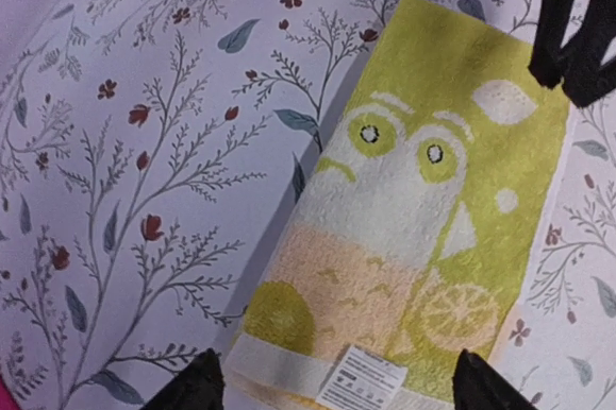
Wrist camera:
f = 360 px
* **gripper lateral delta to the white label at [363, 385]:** 12 millimetres right
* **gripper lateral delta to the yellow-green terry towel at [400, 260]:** 29 millimetres right
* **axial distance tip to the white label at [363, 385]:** 38 millimetres
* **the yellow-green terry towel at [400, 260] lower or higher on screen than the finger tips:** Higher
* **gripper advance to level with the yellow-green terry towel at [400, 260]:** 74 millimetres
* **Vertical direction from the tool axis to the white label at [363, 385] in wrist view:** Down
